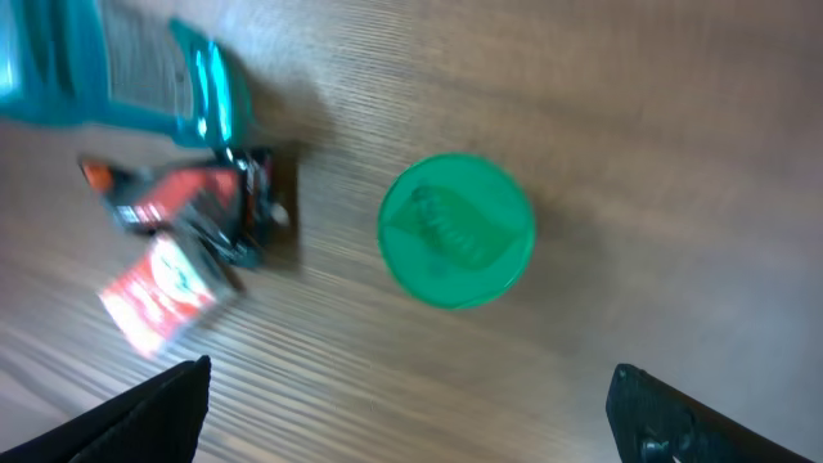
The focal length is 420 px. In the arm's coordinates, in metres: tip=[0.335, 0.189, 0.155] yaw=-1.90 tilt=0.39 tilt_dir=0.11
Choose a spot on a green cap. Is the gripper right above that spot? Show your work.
Green cap: at (455, 219)
Going straight down, the gripper lands at: (442, 297)
Offset right in the picture: about 0.005 m
Offset up in the picture: about 0.032 m
Picture right, in the arm's axes = (cos(yaw), sin(yaw)) = (cos(-1.90), sin(-1.90)) = (-0.323, -0.946)
Picture up, in the arm's axes = (-sin(yaw), cos(yaw)) = (0.946, -0.323)
Move = offset right * picture right + offset up * picture up = 0.005 * (-0.323, -0.946) + 0.032 * (0.946, -0.323) = (0.029, -0.015) m
Target = tip + move = (0.335, 0.189) + (0.029, -0.015) = (0.364, 0.174) m
Length of the move = sqrt(0.029^2 + (-0.015)^2) = 0.033 m
Lined up (within 0.02 m)? 0.033 >= 0.02, so no
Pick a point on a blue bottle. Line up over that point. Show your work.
Blue bottle: at (109, 66)
Going straight down, the gripper lands at: (442, 297)
Offset right in the picture: about -0.156 m
Offset up in the picture: about 0.103 m
Picture right, in the arm's axes = (cos(yaw), sin(yaw)) = (cos(-1.90), sin(-1.90)) = (-0.323, -0.946)
Picture up, in the arm's axes = (-sin(yaw), cos(yaw)) = (0.946, -0.323)
Move = offset right * picture right + offset up * picture up = -0.156 * (-0.323, -0.946) + 0.103 * (0.946, -0.323) = (0.148, 0.114) m
Target = tip + move = (0.335, 0.189) + (0.148, 0.114) = (0.483, 0.303) m
Length of the move = sqrt(0.148^2 + 0.114^2) = 0.187 m
Lined up already (within 0.02 m)? 0.187 >= 0.02, so no
